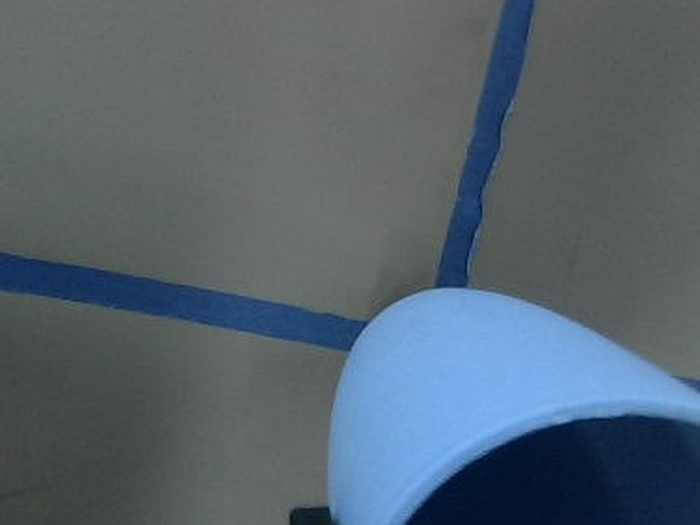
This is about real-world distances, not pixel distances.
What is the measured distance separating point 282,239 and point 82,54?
0.242 ft

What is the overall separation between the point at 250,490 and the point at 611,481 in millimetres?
104

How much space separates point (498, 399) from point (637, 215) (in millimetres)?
134

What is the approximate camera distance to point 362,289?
0.251 m

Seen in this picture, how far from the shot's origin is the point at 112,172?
0.758 feet

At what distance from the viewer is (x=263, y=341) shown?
24.7 cm

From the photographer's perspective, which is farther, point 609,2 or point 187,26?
point 609,2

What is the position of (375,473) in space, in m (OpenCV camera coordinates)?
(0.004, 0.037, 0.153)

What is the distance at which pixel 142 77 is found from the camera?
229 millimetres

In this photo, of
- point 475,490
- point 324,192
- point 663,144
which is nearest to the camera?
point 475,490

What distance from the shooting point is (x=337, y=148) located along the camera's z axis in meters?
0.244

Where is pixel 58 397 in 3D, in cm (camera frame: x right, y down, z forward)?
(-8.2, 3.8, 23.6)

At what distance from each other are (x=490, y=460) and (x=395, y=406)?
0.231 ft

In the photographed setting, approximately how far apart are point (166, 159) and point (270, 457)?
0.300 ft

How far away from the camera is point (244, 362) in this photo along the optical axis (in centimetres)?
24.6

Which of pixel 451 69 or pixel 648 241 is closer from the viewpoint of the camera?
pixel 451 69

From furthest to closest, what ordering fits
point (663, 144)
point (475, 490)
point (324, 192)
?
point (663, 144), point (324, 192), point (475, 490)

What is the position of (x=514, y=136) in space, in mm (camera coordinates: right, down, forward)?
(47, -36, 255)

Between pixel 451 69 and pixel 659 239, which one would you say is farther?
pixel 659 239

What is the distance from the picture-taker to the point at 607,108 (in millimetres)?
260

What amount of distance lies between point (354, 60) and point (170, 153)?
0.057 m

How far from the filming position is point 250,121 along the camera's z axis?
23.7 centimetres

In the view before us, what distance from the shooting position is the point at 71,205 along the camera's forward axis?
0.230m
